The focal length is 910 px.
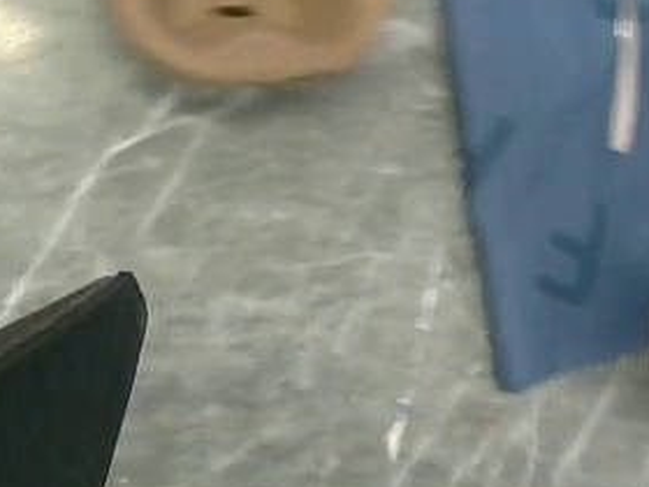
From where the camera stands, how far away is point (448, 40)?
1.426ft

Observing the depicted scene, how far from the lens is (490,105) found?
0.435 metres

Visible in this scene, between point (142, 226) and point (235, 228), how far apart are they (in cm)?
4.0

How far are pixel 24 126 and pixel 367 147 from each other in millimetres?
150

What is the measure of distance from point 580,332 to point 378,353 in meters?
0.110

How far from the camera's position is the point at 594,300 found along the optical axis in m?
0.469

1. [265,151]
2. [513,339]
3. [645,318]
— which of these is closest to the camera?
[265,151]

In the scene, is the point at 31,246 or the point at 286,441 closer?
the point at 31,246

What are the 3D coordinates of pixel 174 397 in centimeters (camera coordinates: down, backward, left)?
(6.7, -41.3, 6.4)

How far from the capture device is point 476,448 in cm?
46.6

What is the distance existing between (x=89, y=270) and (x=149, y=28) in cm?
11.6

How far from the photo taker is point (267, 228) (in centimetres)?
42.0

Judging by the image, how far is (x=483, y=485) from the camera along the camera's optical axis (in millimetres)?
468

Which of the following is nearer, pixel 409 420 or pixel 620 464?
pixel 409 420

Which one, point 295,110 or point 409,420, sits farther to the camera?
point 409,420

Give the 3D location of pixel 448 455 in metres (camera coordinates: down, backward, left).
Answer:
(0.107, -0.460, -0.063)

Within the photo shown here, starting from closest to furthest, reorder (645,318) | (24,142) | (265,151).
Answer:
1. (24,142)
2. (265,151)
3. (645,318)

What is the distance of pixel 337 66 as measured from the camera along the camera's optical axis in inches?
13.85

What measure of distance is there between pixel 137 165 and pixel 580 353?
24.3 cm

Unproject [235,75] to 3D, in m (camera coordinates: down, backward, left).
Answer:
(-0.062, -0.338, 0.032)

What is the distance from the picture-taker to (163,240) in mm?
405

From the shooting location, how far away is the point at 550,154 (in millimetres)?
450

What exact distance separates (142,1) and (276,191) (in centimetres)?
11.9
